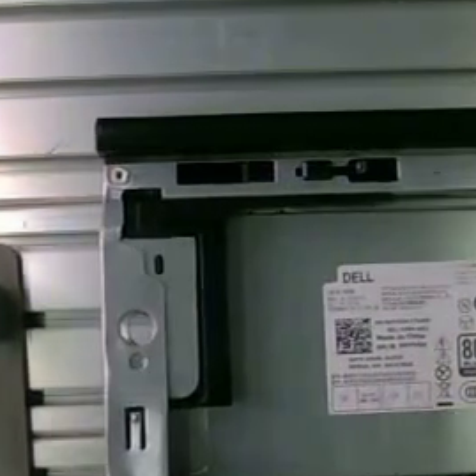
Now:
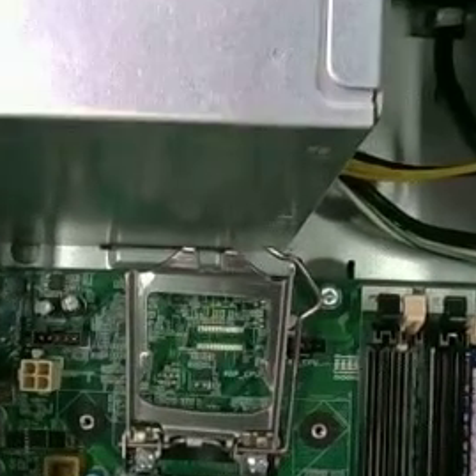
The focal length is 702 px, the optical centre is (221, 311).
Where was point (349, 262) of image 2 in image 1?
out of view
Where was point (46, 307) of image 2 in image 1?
hidden
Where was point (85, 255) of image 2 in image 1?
hidden
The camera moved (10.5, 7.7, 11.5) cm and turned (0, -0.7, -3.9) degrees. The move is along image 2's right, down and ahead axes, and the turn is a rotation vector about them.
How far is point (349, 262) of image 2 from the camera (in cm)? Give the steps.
Match in image 1: out of view, so can't triangulate
Estimated depth ≈ 23.7 cm
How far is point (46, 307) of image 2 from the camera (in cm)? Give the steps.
Match in image 1: hidden, so can't triangulate
Estimated depth ≈ 22.0 cm
